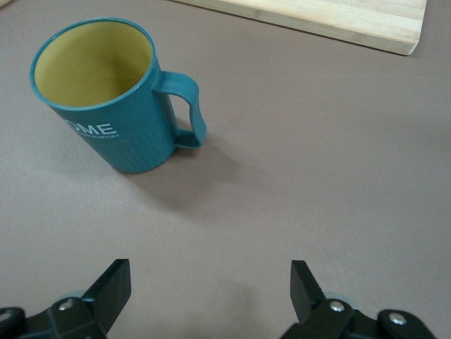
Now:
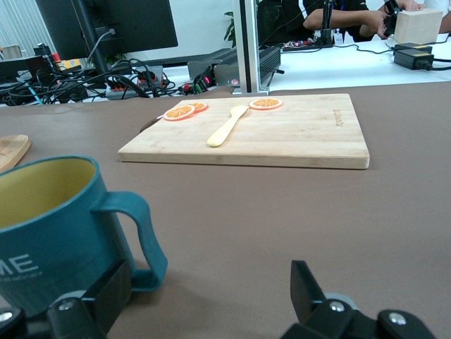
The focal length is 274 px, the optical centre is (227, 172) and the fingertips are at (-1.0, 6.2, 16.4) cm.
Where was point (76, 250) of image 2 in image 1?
[142, 120]
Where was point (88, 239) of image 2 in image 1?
[150, 113]
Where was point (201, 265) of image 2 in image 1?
[233, 131]
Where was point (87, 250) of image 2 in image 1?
[148, 120]
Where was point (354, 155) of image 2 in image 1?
[402, 37]
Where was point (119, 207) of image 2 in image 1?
[175, 91]
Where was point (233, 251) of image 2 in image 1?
[262, 123]
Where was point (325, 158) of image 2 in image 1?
[370, 36]
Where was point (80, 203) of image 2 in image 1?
[144, 87]
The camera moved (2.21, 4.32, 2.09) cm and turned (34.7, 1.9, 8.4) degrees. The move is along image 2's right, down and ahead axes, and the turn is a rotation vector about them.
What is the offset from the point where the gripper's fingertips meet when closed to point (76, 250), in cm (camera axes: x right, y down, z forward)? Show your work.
Match in image 1: (142, 120)
Lens distortion: small
Without the rotation = (142, 120) rotated by (-34.7, -1.9, -8.4) degrees = (129, 310)
Parallax in y = 310 - 250 = 60 px
Pixels from centre = 310 - 172 = 138 px
Depth = (focal length * move down - pixels from centre * move ahead) / parallax = (274 * 4.32 - 138 * 2.09) / 60 = (1183.68 - 288.42) / 60 = 895.26 / 60 = 14.9 cm
Right of the camera = (x - centre x) * depth / focal length = (76 - 227) * 14.9 / 274 = -8.2 cm
Down from the camera = (y - centre y) * depth / focal length = (250 - 172) * 14.9 / 274 = 4.2 cm
Offset = (right, down, depth) - fingertips = (-8.2, 4.2, 14.9) - (-1.0, 6.2, 16.4) = (-7.2, -2.0, -1.5) cm
Between the fingers? no
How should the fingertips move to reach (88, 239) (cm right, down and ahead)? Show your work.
Match in image 1: (150, 113)
Lens distortion: small
Without the rotation = (150, 113) rotated by (-34.7, -1.9, -8.4) degrees = (139, 300)
Parallax in y = 300 - 239 = 61 px
Pixels from centre = 300 - 172 = 128 px
Depth = (focal length * move down - pixels from centre * move ahead) / parallax = (274 * 4.32 - 128 * 2.09) / 61 = (1183.68 - 267.52) / 61 = 916.16 / 61 = 15.0 cm
Right of the camera = (x - centre x) * depth / focal length = (88 - 227) * 15.0 / 274 = -7.6 cm
Down from the camera = (y - centre y) * depth / focal length = (239 - 172) * 15.0 / 274 = 3.7 cm
Offset = (right, down, depth) - fingertips = (-7.6, 3.7, 15.0) - (-1.0, 6.2, 16.4) = (-6.6, -2.5, -1.4) cm
Between the fingers? no
